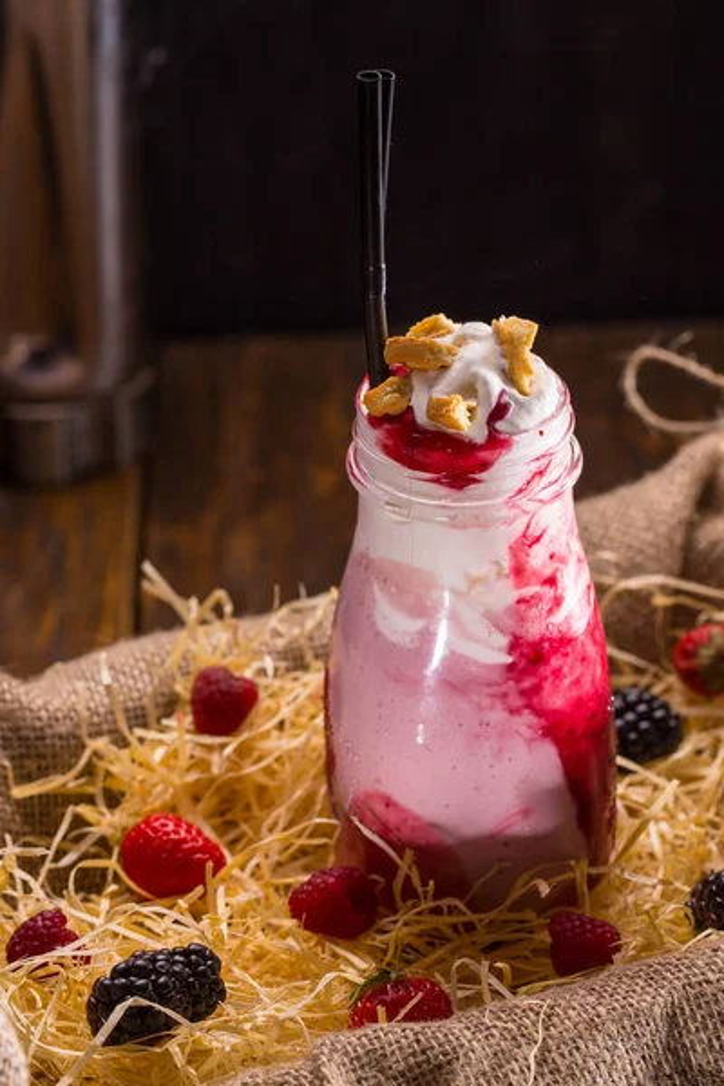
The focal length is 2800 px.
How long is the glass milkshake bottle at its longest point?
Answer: 14cm
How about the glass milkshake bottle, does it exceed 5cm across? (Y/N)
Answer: Y
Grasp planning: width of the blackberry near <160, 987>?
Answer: 2cm
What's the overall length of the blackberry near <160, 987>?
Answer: 3cm
